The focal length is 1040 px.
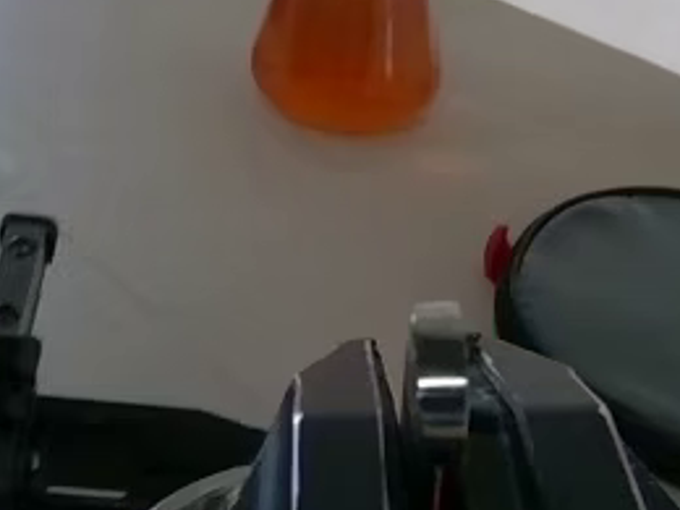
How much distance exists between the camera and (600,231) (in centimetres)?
44.6

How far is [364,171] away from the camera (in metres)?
0.509

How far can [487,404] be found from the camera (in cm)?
7.7

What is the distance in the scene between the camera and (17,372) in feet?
0.637

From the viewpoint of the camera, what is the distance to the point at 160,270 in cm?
42.6

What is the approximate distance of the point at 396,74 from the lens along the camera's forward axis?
1.736ft

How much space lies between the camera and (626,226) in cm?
45.2

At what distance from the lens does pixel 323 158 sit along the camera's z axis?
1.702 ft

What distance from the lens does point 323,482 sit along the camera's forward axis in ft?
0.223
